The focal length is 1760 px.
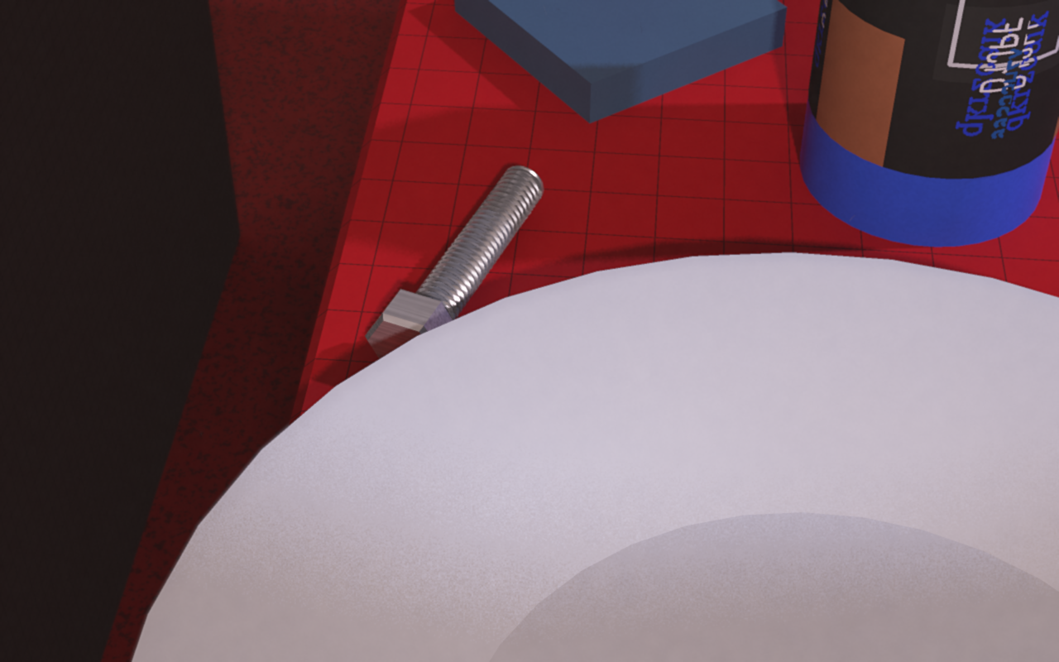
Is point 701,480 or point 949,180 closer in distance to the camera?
point 701,480

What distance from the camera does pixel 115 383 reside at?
1088 mm

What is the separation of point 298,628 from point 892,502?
0.293 ft

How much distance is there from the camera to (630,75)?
336 mm

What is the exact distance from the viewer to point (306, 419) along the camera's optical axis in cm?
24.8

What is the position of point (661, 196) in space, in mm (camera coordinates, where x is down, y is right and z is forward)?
(-24, 24, 321)

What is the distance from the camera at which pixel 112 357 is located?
1079 mm

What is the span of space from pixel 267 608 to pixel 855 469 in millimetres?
90

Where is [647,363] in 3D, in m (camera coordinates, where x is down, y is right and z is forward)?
(0.005, 0.018, 0.266)

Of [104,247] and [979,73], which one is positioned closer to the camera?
[979,73]

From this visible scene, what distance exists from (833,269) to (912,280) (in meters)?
0.012

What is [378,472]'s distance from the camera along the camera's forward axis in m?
0.247

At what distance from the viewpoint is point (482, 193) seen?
0.321 m

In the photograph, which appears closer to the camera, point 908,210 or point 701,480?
point 701,480

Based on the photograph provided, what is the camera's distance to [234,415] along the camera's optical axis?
125.3cm

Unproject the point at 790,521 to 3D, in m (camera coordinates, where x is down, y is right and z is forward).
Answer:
(0.028, 0.038, 0.257)

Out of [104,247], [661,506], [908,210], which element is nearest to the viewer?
[661,506]

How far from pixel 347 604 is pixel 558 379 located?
1.94 inches

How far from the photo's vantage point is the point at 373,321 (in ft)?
0.968

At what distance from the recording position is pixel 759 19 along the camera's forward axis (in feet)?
1.143

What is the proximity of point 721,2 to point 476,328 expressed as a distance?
0.121 m

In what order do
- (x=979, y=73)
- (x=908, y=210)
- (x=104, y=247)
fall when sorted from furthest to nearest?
1. (x=104, y=247)
2. (x=908, y=210)
3. (x=979, y=73)
